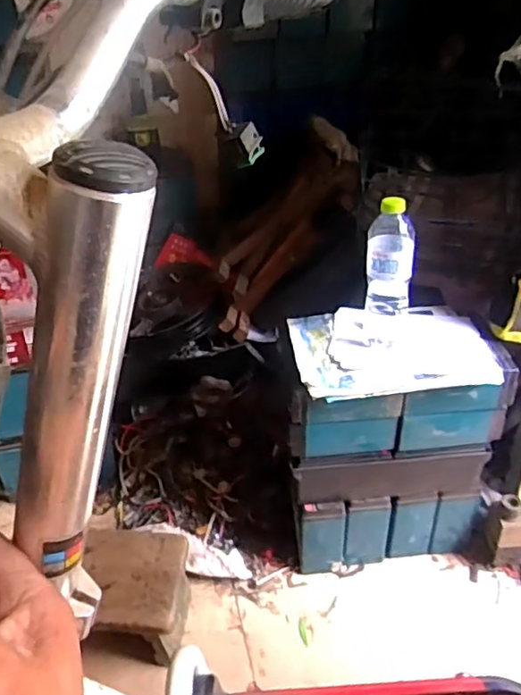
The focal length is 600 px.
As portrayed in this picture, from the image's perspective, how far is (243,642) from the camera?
3.315ft

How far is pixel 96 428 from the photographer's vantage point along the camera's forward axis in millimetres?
251

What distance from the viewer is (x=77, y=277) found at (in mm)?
205

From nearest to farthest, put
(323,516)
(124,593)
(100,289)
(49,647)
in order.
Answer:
(100,289) < (49,647) < (124,593) < (323,516)

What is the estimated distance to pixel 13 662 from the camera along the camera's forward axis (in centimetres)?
21.8

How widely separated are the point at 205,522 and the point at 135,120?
89.0cm

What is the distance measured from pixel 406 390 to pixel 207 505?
486mm

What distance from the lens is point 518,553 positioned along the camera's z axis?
3.632 ft

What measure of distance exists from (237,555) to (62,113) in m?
0.99

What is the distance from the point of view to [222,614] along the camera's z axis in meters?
1.05

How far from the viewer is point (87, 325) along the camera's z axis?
0.22 meters

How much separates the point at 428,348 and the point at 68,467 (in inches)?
29.20

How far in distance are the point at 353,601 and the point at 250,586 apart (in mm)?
183

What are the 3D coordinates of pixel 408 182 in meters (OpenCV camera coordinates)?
(0.294, -0.328, 1.185)

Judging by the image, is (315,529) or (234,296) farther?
(234,296)

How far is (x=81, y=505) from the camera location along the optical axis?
274 mm

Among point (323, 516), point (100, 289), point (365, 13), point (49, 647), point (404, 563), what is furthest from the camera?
point (365, 13)

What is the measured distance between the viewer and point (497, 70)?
1.06 m

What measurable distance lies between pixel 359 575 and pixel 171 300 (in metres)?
0.65

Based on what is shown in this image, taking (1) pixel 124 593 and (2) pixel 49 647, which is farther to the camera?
(1) pixel 124 593

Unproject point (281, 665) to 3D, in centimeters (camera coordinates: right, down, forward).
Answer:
(3.4, 51.0, 98.4)

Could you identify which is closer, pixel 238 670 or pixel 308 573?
pixel 238 670

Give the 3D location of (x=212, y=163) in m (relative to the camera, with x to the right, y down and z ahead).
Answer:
(-0.121, -0.461, 1.485)
